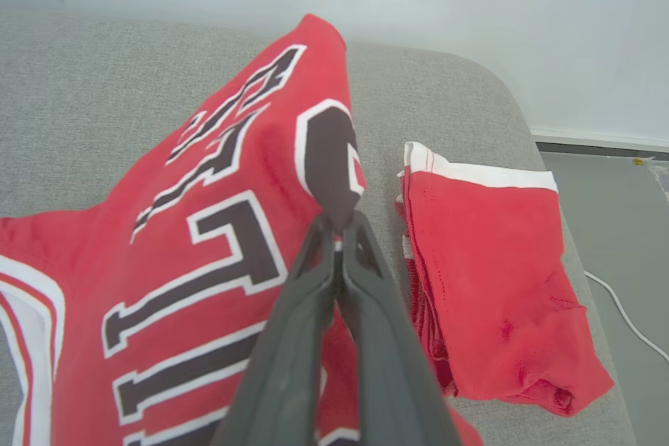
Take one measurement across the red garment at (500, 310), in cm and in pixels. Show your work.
Physical size ~ 16.2 cm
Edges: (458, 163), (527, 402)
Size in pixels = sqrt((527 - 458)**2 + (402 - 163)**2) = 249 px
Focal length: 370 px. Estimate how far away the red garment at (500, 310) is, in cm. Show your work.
Depth = focal length * physical size / size in pixels = 370 * 16.2 / 249 = 24.1 cm
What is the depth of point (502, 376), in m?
0.20
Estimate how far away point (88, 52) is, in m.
0.29
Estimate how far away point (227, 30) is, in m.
0.34
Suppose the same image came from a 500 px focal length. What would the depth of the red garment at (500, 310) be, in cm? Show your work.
Depth = focal length * physical size / size in pixels = 500 * 16.2 / 249 = 32.5 cm
